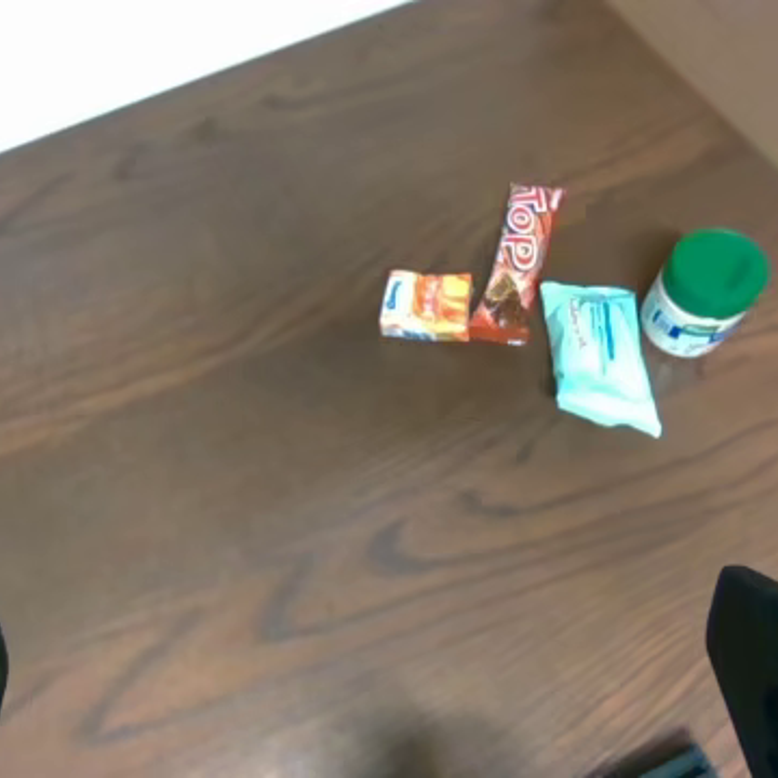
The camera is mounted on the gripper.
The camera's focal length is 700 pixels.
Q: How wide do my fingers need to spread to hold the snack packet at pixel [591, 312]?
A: around 64 mm
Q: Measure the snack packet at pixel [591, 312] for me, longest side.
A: around 109 mm
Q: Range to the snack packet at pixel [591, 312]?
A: around 539 mm
